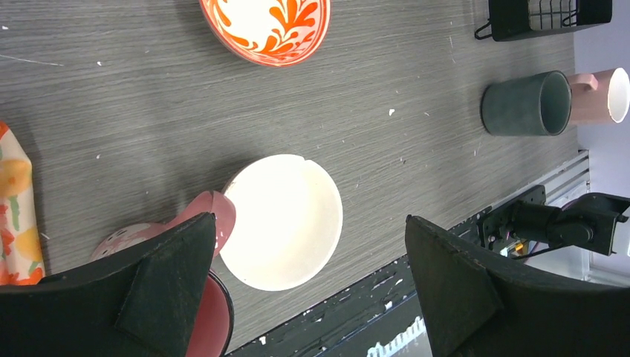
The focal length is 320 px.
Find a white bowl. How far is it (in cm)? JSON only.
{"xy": [283, 193], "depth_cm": 32.1}
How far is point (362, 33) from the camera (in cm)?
37.2
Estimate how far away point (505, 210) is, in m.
0.537
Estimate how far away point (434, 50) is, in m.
0.435
